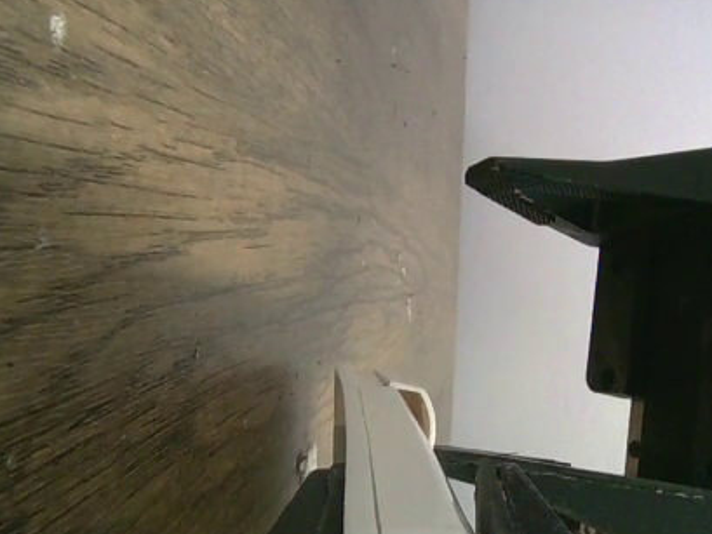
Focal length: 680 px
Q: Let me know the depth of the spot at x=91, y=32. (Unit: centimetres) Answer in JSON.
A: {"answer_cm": 8.5}
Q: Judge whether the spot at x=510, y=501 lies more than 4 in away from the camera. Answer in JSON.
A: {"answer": false}
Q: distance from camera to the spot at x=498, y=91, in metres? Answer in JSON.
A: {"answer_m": 0.826}
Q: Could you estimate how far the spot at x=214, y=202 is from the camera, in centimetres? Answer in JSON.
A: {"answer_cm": 12.3}
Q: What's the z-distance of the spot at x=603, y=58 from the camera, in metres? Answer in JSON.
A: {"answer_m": 0.806}
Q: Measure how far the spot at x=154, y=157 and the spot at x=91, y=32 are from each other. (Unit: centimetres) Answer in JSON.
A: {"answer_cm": 2.1}
